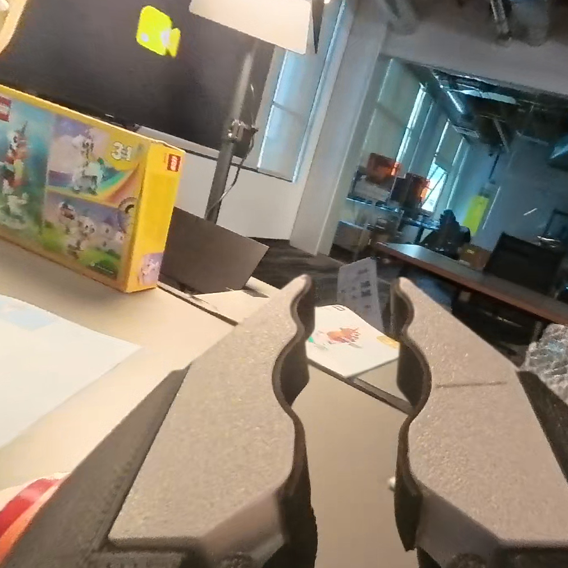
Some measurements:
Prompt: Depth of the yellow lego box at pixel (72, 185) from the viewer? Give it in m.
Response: The range from the camera to the yellow lego box at pixel (72, 185) is 0.467 metres.

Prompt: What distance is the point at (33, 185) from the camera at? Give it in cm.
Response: The point at (33, 185) lies at roughly 48.6 centimetres from the camera.

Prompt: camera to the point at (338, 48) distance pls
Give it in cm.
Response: From the lens, the point at (338, 48) is about 521.8 centimetres away.

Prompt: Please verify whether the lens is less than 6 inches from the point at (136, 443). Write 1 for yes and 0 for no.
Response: 1

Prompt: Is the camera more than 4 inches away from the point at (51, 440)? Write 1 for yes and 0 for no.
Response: 1

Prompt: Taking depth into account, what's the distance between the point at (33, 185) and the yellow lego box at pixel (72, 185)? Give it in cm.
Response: Measured in 3D, the distance from the point at (33, 185) to the yellow lego box at pixel (72, 185) is 4.6 centimetres.

